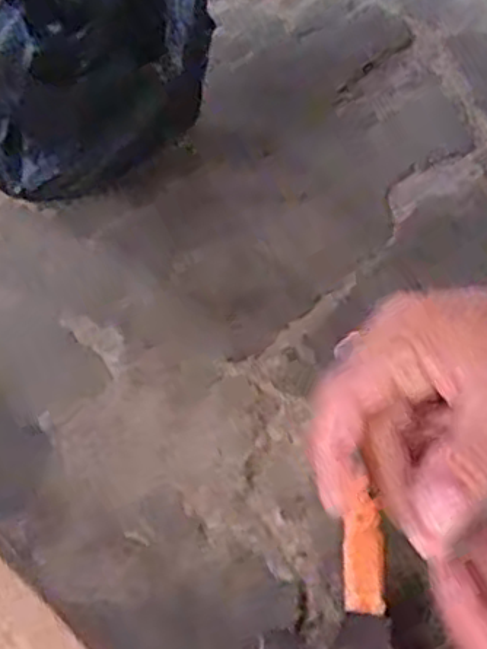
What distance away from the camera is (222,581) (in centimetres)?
50.7

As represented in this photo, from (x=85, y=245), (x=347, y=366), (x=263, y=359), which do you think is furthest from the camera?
(x=85, y=245)

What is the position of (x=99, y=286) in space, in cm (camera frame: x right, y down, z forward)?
(-10.2, -2.7, 63.4)

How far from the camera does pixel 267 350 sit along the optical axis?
23.33 inches

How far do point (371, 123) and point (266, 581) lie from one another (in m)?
0.392

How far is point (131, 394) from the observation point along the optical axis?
57.8cm

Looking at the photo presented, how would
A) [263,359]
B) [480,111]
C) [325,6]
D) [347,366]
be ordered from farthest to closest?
[325,6]
[480,111]
[263,359]
[347,366]

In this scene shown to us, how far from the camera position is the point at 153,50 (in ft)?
2.026

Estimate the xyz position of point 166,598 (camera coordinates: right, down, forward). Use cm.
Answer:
(-4.2, 15.1, 50.3)

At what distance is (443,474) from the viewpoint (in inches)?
12.09

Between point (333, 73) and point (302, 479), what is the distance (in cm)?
38.4

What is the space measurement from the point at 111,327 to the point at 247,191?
156 mm

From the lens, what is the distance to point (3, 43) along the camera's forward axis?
613 mm

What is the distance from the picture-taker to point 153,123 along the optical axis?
663mm

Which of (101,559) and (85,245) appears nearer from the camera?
(101,559)

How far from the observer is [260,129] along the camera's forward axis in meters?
0.724

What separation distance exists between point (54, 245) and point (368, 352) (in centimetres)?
38.8

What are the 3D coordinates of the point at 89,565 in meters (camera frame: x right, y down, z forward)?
(-0.086, 0.134, 0.506)

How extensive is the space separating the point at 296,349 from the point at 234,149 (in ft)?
0.660

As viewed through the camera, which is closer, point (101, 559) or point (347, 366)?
point (347, 366)

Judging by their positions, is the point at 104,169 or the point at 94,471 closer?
the point at 94,471

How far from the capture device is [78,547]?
0.512m

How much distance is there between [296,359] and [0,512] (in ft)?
0.672
